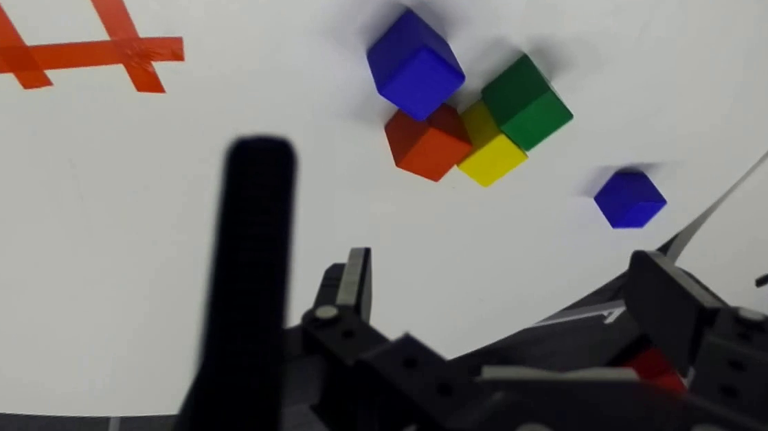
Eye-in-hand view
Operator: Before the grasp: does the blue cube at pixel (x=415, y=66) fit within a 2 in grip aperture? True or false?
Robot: false
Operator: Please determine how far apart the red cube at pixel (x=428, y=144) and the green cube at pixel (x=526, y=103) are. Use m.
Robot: 0.09 m
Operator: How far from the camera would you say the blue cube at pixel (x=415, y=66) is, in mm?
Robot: 324 mm
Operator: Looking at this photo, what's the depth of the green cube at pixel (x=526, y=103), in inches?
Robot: 15 in
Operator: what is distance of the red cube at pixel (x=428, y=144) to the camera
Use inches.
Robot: 15 in
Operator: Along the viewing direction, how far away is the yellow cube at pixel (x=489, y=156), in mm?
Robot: 415 mm
